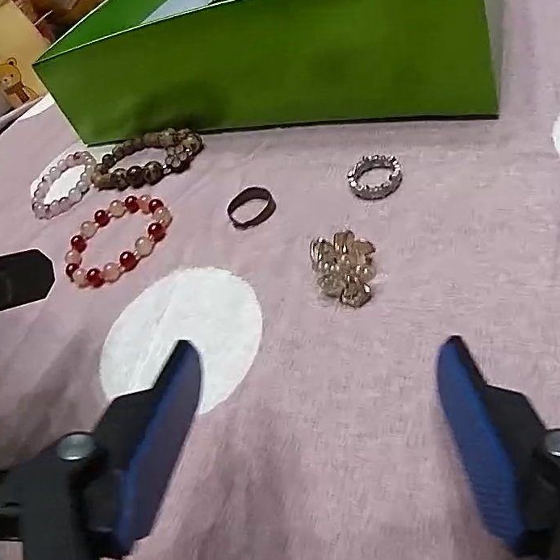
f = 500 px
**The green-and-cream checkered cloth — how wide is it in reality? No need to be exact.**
I don't see any green-and-cream checkered cloth in this image.

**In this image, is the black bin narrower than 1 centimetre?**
I can't spot any black bin.

